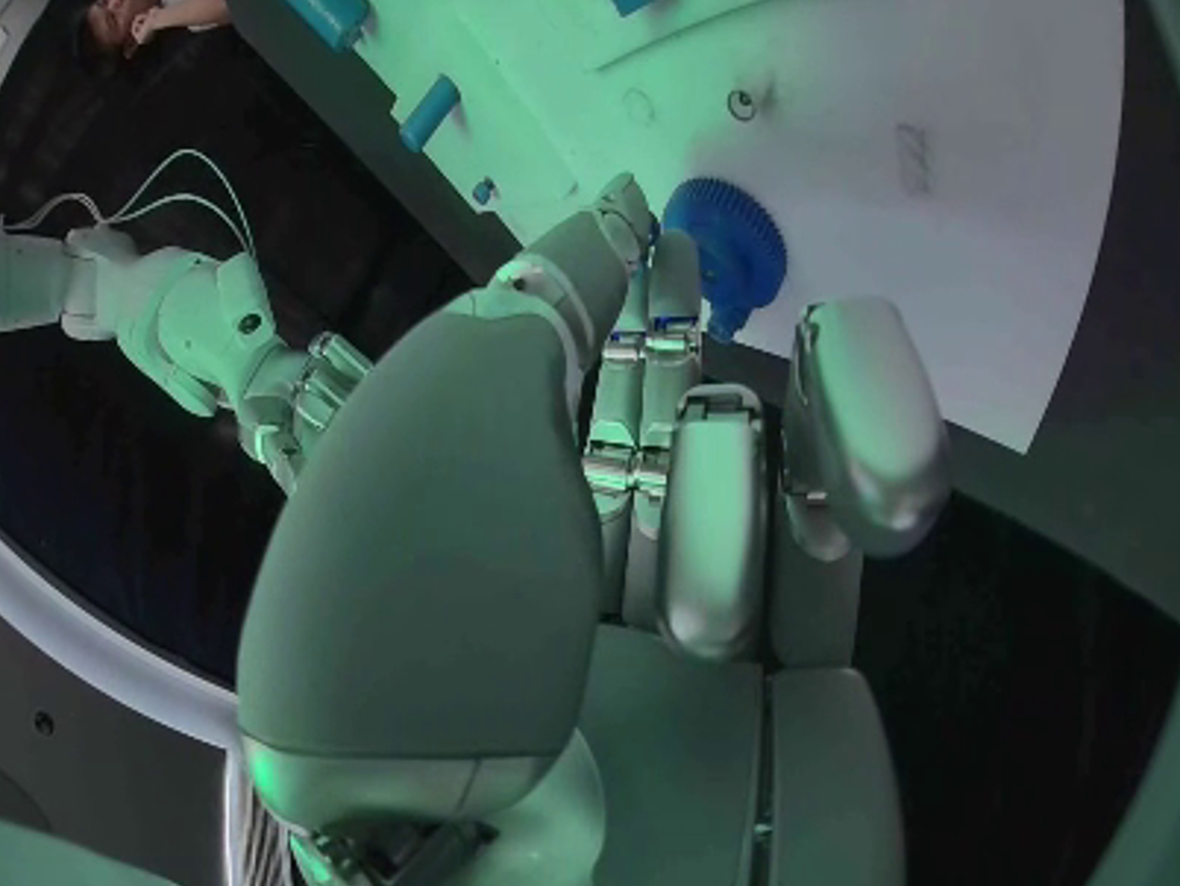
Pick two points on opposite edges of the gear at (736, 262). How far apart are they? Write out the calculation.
True size ~ 5.3 cm
Edge pixels: (700, 178), (757, 310)
Size in the image = sqrt((757 - 700)**2 + (310 - 178)**2) = 144 px
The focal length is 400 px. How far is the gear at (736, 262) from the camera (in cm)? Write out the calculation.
Depth = focal length * true size / size in the image = 400 * 5.3 / 144 = 14.7 cm
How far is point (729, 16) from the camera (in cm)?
8.8
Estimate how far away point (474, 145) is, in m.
0.245
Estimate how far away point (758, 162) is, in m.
0.123
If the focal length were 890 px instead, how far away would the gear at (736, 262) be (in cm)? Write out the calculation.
Depth = focal length * true size / size in the image = 890 * 5.3 / 144 = 32.8 cm
